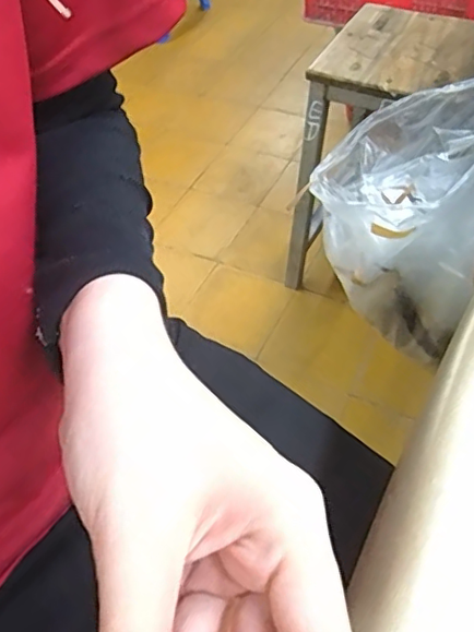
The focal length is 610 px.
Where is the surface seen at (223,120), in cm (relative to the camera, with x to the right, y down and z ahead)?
(-3.9, -56.9, 173.0)

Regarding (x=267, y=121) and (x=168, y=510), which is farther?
(x=267, y=121)

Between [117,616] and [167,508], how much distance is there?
0.027 meters

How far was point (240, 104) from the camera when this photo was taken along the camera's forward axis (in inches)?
69.09

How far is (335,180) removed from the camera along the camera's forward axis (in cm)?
58.7

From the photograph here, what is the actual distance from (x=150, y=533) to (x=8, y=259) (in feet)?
0.436

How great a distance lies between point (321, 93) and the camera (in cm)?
92.5

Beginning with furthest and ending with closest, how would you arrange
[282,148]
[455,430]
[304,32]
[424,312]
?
[304,32]
[282,148]
[424,312]
[455,430]

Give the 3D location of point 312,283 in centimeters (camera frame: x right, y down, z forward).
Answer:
(16.0, -7.2, 127.7)

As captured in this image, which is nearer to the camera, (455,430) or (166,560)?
(166,560)

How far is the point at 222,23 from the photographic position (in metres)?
1.921

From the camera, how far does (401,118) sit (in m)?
0.549

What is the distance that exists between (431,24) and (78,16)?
0.835 m

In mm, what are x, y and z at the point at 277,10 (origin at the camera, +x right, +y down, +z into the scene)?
(129, -978, 1849)

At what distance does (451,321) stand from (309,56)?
132.8 cm

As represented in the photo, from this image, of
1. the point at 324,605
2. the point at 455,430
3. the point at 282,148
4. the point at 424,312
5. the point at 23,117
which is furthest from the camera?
the point at 282,148

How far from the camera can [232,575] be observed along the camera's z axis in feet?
0.612

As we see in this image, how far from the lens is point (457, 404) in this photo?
0.321m

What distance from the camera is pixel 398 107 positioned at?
1.806ft

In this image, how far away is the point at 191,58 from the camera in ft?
6.314

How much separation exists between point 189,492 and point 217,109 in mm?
1731

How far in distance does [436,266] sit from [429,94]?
16.3 centimetres

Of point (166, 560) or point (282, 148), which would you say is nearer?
point (166, 560)
